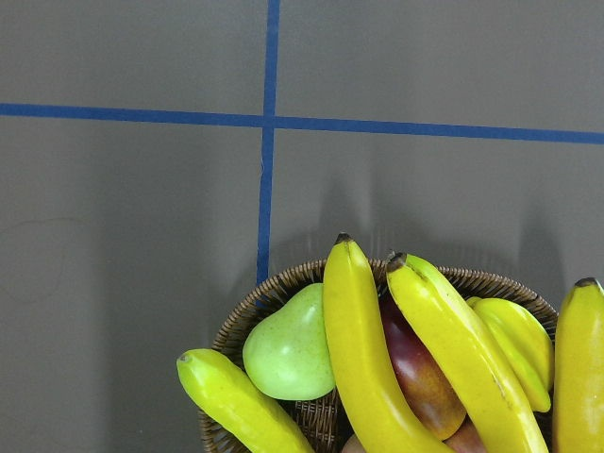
The depth at the spot at [343, 272] is 300 mm.
Ranking the pear seen at [288, 343] and the spot at [62, 43] by depth, the farther comes out as the spot at [62, 43].
The distance from the camera to the spot at [521, 41] is 388 mm.
The estimated depth of the spot at [53, 244] from the camera is 371 mm.
By my estimate, the spot at [44, 409] is 374 mm from the camera.
In camera coordinates, the spot at [72, 49] has a depth of 367 mm.
The direct distance between the pear seen at [288, 343] and the spot at [343, 272] works out to 66 mm.
